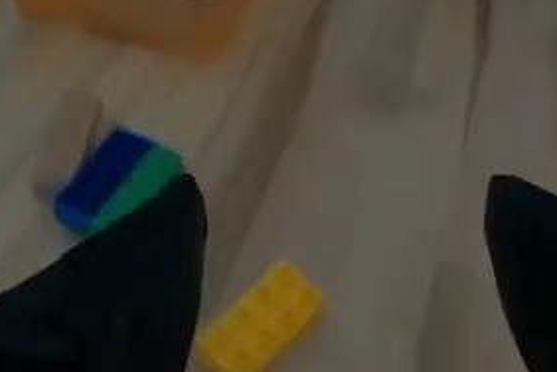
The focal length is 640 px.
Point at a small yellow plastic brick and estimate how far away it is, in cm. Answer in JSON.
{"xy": [243, 341], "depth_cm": 31.1}
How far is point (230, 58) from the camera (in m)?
0.482
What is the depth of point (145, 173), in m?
0.359
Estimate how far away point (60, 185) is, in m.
0.367
